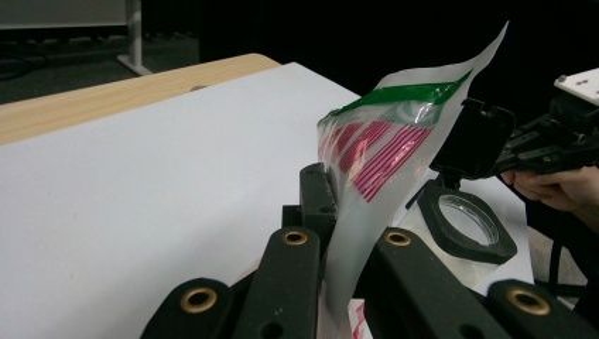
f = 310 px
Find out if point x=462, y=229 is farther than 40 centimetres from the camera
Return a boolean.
false
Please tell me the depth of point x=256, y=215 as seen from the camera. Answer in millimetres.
311 millimetres
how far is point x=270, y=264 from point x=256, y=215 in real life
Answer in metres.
0.252 metres
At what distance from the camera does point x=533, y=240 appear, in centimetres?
153.6 centimetres
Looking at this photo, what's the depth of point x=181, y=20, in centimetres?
225.3 centimetres
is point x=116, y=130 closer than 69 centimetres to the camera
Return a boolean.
true
